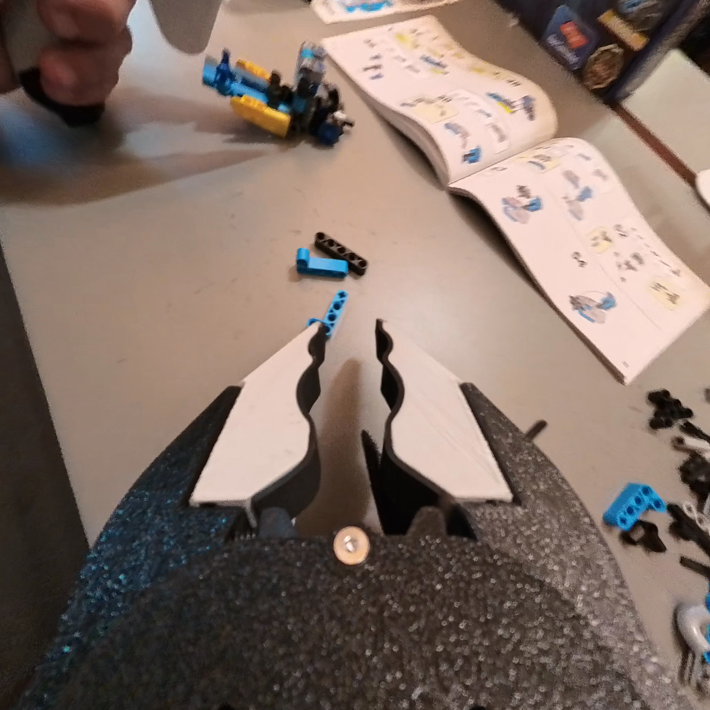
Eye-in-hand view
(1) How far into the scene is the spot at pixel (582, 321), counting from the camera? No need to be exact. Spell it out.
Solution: twenty centimetres
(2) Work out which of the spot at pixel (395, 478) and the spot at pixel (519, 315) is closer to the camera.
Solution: the spot at pixel (395, 478)
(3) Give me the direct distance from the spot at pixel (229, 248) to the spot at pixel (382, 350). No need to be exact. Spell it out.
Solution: thirteen centimetres
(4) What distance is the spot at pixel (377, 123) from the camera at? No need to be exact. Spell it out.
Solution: twenty-four centimetres
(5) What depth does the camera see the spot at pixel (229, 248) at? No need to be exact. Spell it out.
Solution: nineteen centimetres
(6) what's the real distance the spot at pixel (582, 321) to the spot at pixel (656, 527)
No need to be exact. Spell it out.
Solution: twelve centimetres
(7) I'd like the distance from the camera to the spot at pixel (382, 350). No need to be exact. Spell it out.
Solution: thirteen centimetres
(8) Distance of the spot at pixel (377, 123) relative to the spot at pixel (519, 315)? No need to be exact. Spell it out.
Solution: nineteen centimetres
